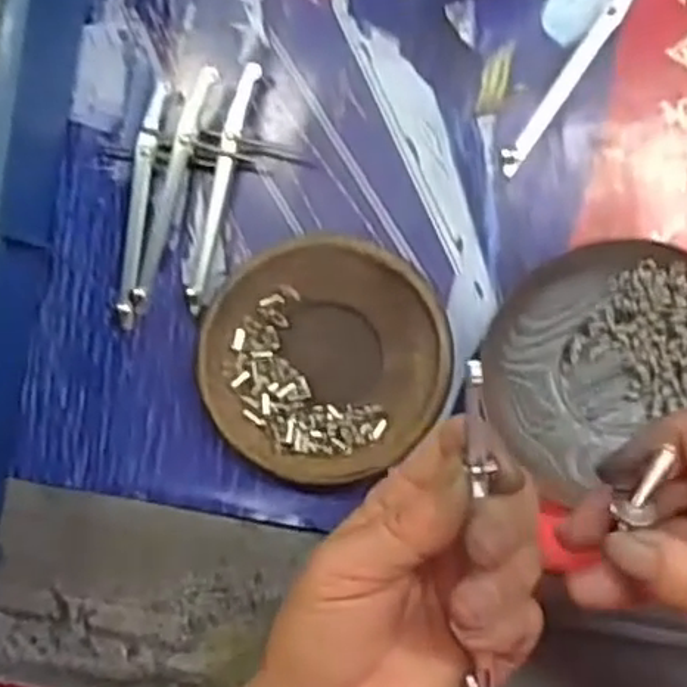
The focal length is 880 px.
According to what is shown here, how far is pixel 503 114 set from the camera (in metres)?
0.41

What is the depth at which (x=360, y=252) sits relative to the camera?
40.1cm

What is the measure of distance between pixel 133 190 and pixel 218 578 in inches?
7.55

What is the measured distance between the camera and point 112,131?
1.443ft

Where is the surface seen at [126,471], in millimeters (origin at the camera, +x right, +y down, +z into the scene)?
(-106, 62, 431)

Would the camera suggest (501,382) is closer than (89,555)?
Yes

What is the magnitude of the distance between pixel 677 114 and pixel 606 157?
0.119 feet

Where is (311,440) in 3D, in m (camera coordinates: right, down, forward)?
(-0.014, 0.044, 0.400)

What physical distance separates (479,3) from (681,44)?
0.09 meters

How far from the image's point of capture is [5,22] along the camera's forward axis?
374 mm

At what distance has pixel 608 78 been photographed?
0.40m

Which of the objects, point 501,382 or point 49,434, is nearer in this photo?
point 501,382

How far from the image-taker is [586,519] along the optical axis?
27.0 centimetres

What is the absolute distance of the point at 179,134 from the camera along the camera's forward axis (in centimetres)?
42.2

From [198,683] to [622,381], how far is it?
0.24 metres

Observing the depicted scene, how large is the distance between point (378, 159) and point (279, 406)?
4.93 inches

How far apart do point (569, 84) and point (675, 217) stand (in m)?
0.08

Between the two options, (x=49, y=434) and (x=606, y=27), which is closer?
(x=606, y=27)

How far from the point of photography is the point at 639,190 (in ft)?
1.28

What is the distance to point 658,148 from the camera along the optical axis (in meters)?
0.39

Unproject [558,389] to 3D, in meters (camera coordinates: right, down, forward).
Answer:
(0.095, 0.021, 0.387)
